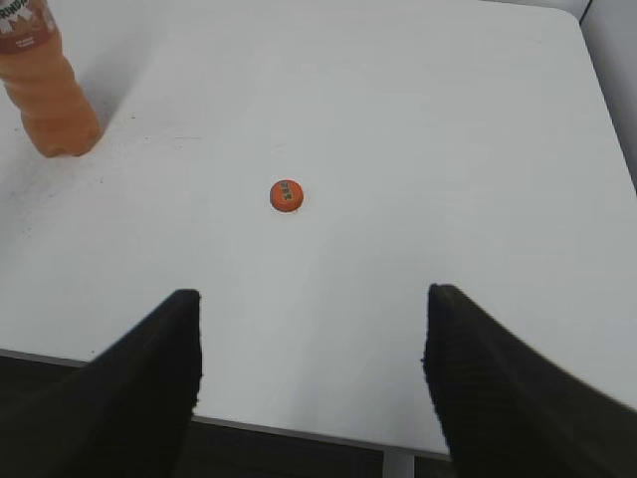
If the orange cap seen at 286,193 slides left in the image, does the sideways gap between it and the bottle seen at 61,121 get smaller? yes
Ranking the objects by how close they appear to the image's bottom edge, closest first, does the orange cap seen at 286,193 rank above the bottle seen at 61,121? yes
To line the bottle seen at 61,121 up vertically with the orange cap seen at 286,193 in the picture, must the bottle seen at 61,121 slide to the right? yes
